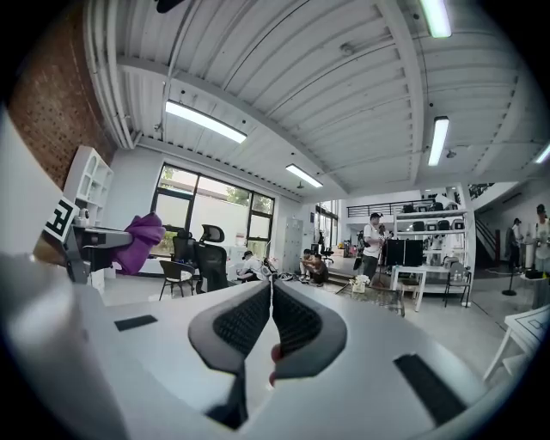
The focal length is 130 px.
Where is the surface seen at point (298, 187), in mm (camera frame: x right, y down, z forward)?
(607, -794, 3326)

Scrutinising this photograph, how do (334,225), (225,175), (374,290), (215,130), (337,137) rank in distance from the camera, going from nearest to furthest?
1. (374,290)
2. (215,130)
3. (337,137)
4. (225,175)
5. (334,225)

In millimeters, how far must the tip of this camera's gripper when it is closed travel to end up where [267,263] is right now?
2630

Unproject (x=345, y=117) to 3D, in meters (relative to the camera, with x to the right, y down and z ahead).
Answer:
(1.009, -1.464, 1.474)

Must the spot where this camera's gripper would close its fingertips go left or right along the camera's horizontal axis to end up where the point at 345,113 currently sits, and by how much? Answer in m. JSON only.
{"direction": "right", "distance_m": 0.986}

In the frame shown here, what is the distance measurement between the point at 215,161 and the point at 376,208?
19.946 ft

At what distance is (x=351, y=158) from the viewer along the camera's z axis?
2389 millimetres

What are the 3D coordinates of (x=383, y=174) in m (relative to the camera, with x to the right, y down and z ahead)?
(2.785, -1.112, 2.688)

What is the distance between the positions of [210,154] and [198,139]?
53.9 cm

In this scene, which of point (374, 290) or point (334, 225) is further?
point (334, 225)

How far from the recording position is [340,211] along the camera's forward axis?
5156 millimetres

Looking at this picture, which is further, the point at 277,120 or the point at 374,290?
the point at 277,120

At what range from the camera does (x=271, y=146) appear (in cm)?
239.5

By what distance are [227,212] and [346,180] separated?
357.8cm

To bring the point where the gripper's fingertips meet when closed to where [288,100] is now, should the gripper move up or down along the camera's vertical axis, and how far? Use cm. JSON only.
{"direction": "up", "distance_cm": 161.1}

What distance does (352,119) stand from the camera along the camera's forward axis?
1479 millimetres

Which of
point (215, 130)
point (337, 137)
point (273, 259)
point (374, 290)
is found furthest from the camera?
point (273, 259)

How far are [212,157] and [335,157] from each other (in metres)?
2.87

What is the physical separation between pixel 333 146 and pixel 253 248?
3.55 m

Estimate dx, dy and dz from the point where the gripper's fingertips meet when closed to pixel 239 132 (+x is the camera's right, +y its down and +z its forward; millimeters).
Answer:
(-511, -1280, 1533)

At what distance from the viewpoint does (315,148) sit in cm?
228.8

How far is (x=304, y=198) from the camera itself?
5078mm

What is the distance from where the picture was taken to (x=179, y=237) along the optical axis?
8.101 ft

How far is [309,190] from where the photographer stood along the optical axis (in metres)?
4.48

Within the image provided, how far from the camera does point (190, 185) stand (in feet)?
9.71

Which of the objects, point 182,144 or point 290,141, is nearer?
point 290,141

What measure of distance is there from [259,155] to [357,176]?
260.6 cm
